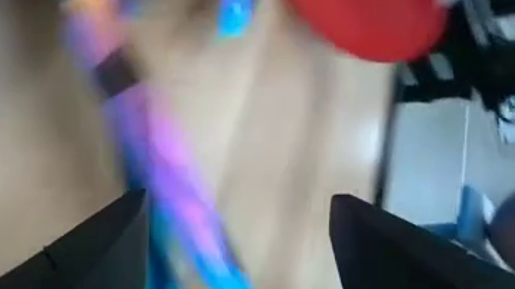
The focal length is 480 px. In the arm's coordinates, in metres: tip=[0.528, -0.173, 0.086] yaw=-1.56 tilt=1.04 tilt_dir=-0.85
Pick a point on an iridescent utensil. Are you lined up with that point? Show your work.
Iridescent utensil: at (151, 146)
Spot straight below the gripper: (87, 220)
Gap right in the picture ≈ 0.001 m
Gap up in the picture ≈ 0.019 m
Picture right, in the arm's axes = (cos(yaw), sin(yaw)) = (cos(-1.56), sin(-1.56)) = (0.011, -1.000)
Picture up, in the arm's axes = (-sin(yaw), cos(yaw)) = (1.000, 0.011)
Move = gap right · picture right + gap up · picture up = 0.001 · (0.011, -1.000) + 0.019 · (1.000, 0.011) = (0.019, -0.001) m
New position = tip + move = (0.528, -0.173) + (0.019, -0.001) = (0.547, -0.174) m
Distance to move = √(0.019² + (-0.001)²) = 0.019 m
Lined up (within 0.02 m)? 0.019 < 0.02, so yes
